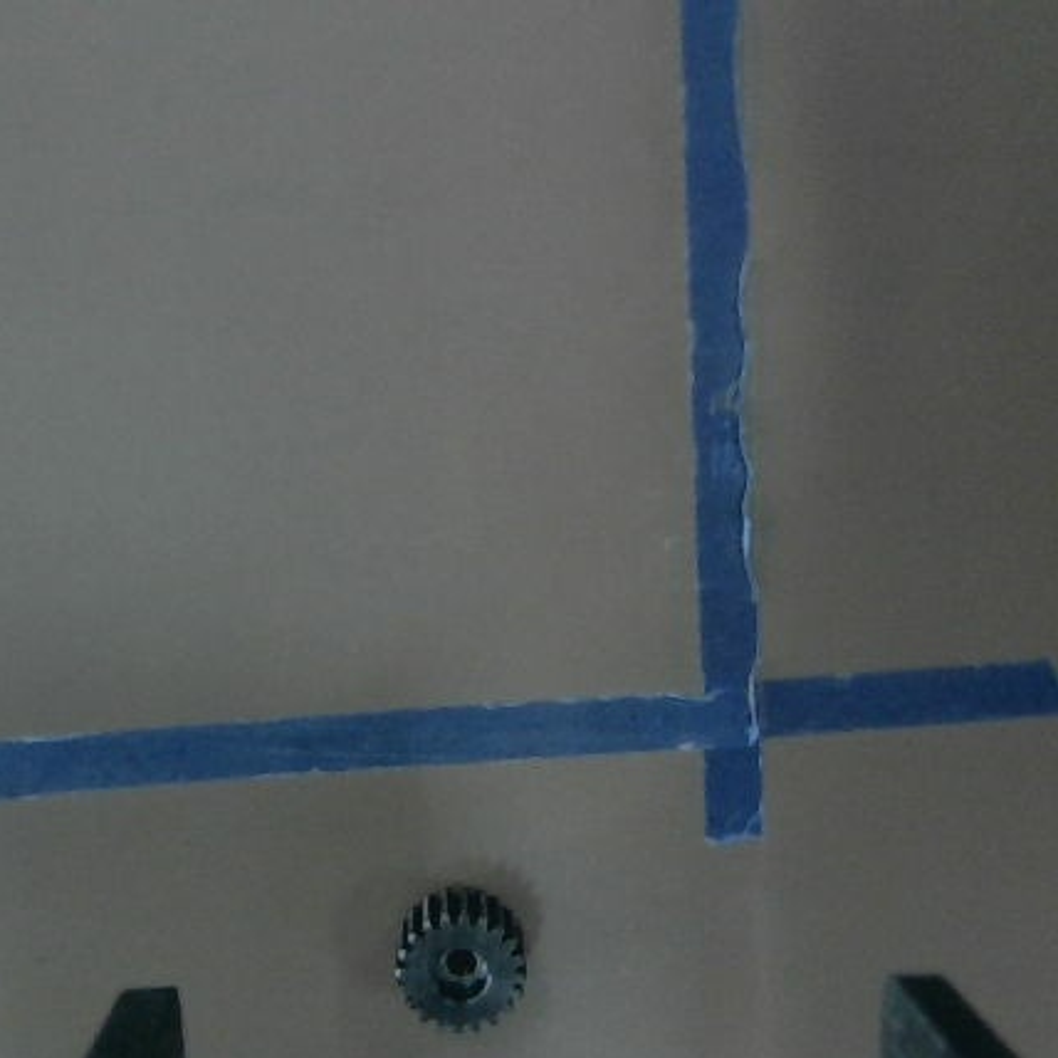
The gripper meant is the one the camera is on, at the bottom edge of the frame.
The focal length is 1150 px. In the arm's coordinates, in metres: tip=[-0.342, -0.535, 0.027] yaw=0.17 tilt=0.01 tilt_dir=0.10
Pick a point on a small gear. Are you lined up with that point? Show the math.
Small gear: pixel (463, 950)
Where the gripper would land: (506, 912)
Gap right in the picture: about -0.008 m
Gap up in the picture: about -0.007 m
Picture right, in the arm's axes = (cos(yaw), sin(yaw)) = (cos(0.17), sin(0.17)) = (0.986, 0.169)
Picture up, in the arm's axes = (-sin(yaw), cos(yaw)) = (-0.169, 0.986)
Move = gap right * picture right + gap up * picture up = -0.008 * (0.986, 0.169) + (-0.007) * (-0.169, 0.986) = (-0.007, -0.008) m
New position = tip + move = (-0.342, -0.535) + (-0.007, -0.008) = (-0.349, -0.543) m
Distance to move = sqrt((-0.007)^2 + (-0.008)^2) = 0.011 m
Lined up (within 0.02 m)? 0.011 < 0.02, so yes
